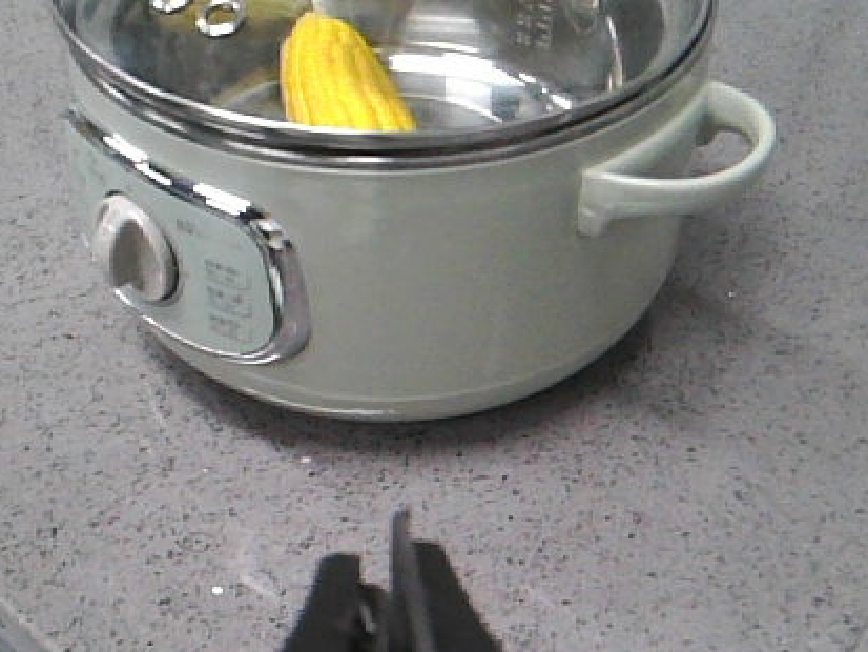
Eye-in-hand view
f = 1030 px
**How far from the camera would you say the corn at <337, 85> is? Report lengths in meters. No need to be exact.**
0.41 m.

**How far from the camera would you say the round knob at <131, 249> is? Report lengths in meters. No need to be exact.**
0.36 m.

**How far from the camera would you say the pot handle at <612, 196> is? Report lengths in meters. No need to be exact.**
0.32 m.

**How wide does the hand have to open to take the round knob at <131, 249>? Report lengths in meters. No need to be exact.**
0.04 m.

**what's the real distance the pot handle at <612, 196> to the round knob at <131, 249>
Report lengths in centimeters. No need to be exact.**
16 cm.

